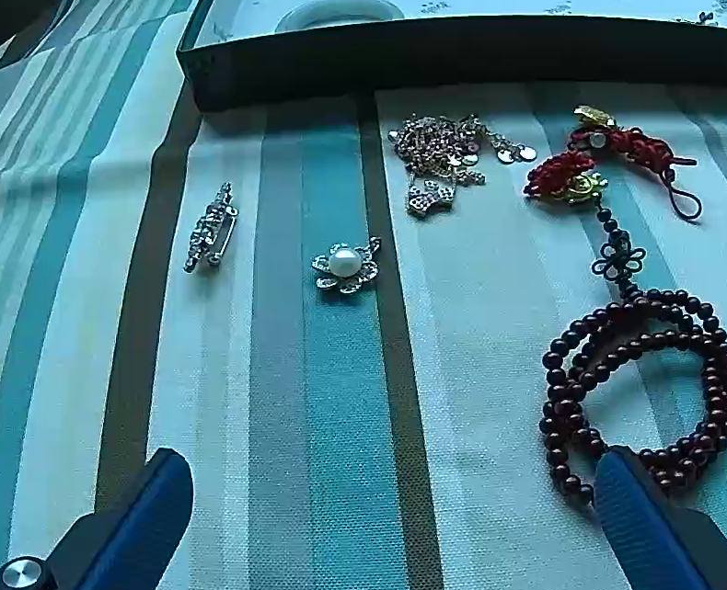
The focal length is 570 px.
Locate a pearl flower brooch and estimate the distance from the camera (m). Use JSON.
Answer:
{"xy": [344, 265], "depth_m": 0.182}

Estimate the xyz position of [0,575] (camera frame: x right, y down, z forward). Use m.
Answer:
(-0.056, 0.042, 0.066)

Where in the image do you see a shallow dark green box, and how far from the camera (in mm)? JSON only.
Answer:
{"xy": [487, 66], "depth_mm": 238}

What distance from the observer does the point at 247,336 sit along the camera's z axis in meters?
0.18

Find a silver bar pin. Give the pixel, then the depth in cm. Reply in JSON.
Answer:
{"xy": [212, 230], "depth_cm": 19.8}

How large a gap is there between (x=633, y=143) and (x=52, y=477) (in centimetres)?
24.0

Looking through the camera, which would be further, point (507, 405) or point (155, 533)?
point (507, 405)

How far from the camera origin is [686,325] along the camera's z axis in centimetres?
15.5

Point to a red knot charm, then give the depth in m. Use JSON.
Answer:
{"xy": [636, 149], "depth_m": 0.199}

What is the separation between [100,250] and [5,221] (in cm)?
7.2

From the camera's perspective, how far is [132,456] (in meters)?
0.16

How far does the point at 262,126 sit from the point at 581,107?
137 millimetres

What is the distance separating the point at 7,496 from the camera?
14.9 centimetres

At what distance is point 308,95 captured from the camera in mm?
251

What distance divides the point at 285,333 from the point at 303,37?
5.16 inches

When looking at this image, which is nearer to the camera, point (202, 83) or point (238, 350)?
point (238, 350)

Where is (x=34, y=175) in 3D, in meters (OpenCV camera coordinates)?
(-0.161, -0.058, 0.239)

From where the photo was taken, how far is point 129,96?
0.28m

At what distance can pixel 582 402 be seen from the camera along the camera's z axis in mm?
151

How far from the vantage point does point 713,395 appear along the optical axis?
13.8cm

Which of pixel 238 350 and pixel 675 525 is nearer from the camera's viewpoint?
pixel 675 525

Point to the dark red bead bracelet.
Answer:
[640, 379]
